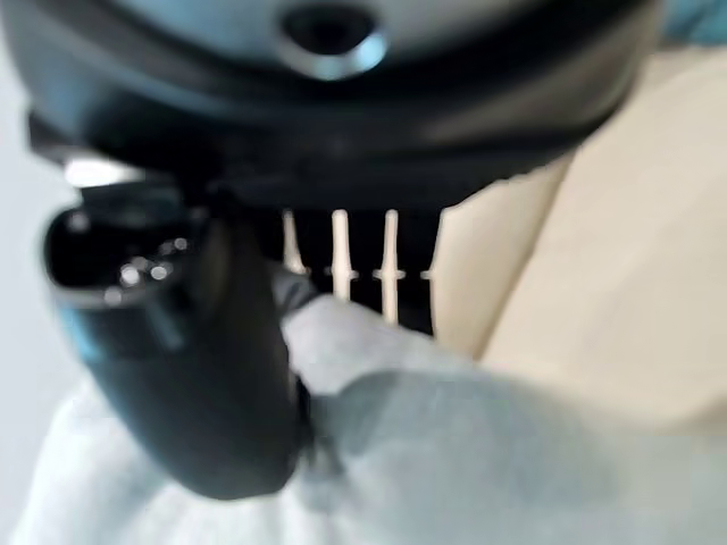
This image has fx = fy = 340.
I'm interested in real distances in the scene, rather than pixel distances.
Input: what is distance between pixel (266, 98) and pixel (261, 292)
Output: I'd say 3.8 centimeters.
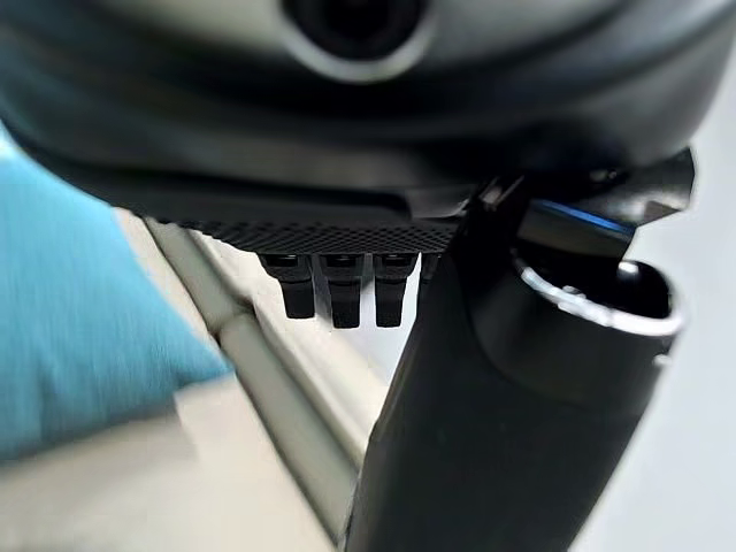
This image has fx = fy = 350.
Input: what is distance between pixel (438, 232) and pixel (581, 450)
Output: I'd say 5.0 centimeters.
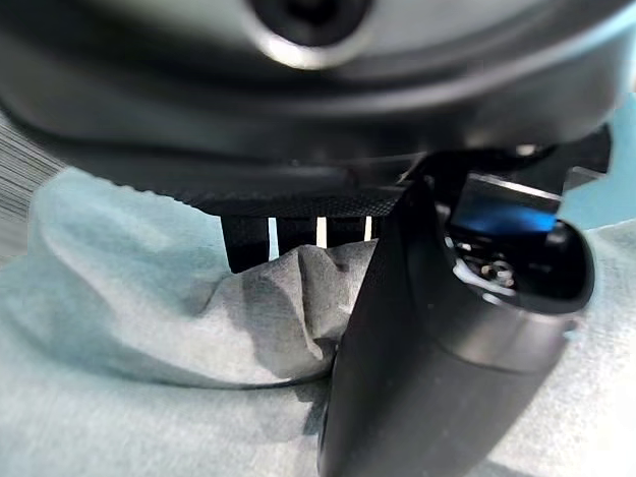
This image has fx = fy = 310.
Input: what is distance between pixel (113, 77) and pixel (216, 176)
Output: I'd say 2.3 centimeters.
